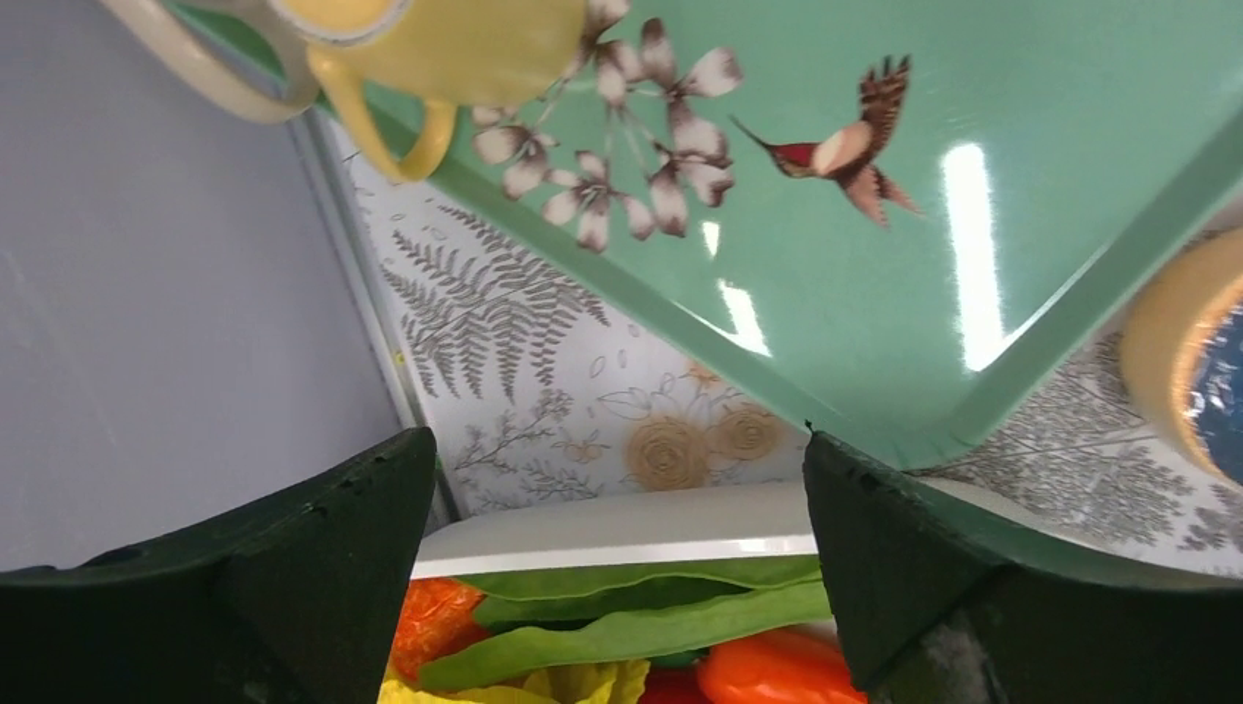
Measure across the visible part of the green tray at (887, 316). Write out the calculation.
True size ≈ 25.4 cm
Edge pixels: (512, 233), (1189, 233)
Size in the image = 1189 - 512 = 677 px
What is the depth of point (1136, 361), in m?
0.238
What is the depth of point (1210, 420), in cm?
21.7
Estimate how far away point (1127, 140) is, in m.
0.226
